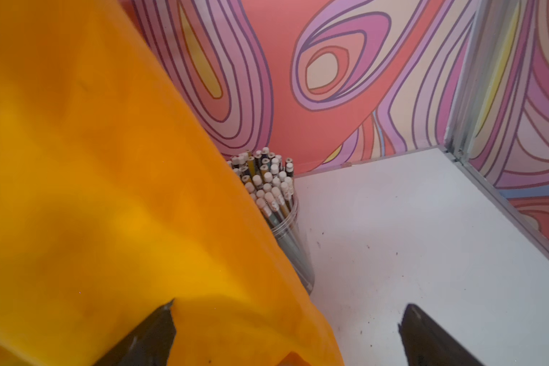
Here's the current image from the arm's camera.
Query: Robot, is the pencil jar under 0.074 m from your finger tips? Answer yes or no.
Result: No.
